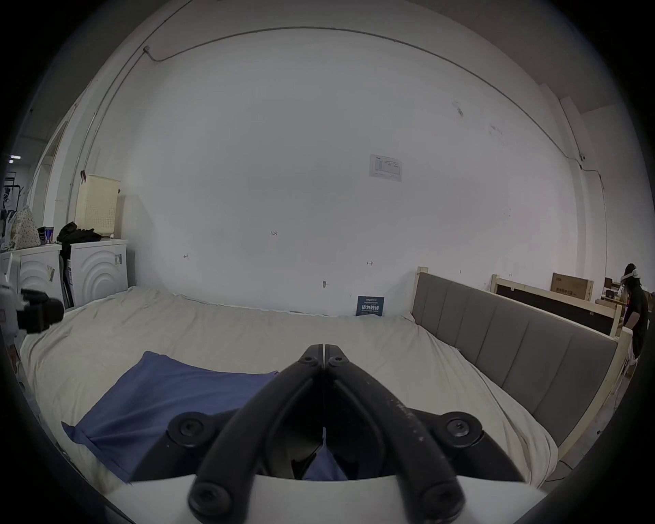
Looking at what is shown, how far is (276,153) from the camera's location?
3.576 feet

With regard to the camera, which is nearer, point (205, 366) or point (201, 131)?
point (205, 366)

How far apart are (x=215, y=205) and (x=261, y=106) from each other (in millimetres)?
787

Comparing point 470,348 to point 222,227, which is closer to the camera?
point 470,348

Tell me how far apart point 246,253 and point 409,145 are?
134.2cm

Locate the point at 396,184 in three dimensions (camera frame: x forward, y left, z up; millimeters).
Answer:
(1165, -453, 517)

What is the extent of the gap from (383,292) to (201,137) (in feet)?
5.623

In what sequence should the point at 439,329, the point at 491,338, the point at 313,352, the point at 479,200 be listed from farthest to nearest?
1. the point at 479,200
2. the point at 439,329
3. the point at 491,338
4. the point at 313,352

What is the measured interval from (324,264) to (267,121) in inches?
41.52

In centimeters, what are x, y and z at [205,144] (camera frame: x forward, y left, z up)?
(103.4, 86.8, 83.9)

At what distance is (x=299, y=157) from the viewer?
1.104 metres

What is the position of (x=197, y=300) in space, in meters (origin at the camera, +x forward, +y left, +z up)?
(1.033, 0.822, -0.242)

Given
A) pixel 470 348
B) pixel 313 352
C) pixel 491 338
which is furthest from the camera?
pixel 470 348

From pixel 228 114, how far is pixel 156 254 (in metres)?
1.174

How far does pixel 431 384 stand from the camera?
48.7 centimetres

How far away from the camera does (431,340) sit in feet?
2.531

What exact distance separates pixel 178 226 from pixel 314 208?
0.971 meters

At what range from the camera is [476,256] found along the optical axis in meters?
1.255

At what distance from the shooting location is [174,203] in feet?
3.502

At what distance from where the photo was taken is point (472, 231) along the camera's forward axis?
1.235m

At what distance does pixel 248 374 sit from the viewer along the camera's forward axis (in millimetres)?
501

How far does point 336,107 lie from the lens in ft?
3.515

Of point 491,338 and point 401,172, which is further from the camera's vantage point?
point 401,172
